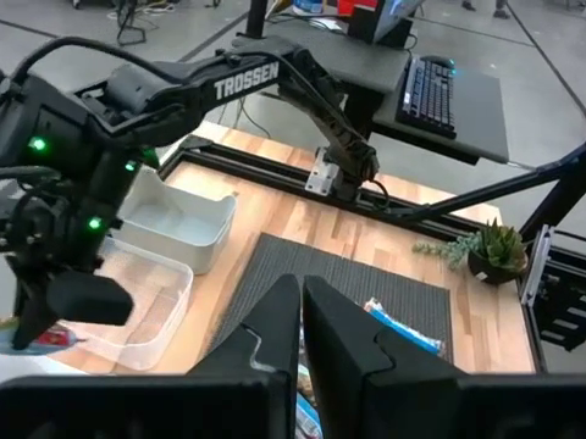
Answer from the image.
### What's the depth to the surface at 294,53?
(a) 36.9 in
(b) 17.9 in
b

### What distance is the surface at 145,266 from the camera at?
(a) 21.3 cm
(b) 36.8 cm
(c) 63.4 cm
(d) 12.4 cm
c

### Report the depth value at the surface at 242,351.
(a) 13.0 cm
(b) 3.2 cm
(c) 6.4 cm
c

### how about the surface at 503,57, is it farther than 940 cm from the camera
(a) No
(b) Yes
a

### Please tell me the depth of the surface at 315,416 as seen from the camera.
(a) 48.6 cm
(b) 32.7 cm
a

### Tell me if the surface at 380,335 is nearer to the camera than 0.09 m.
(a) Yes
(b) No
a

